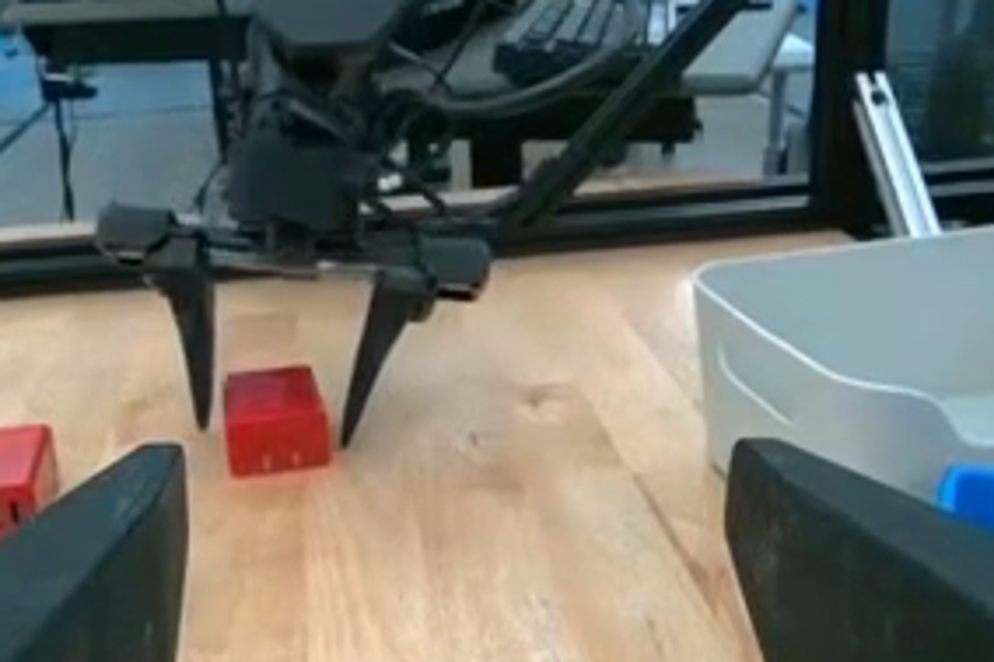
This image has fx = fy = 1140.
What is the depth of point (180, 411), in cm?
58.0
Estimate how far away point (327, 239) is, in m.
0.525
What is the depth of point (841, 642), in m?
0.086
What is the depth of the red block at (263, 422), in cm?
50.8
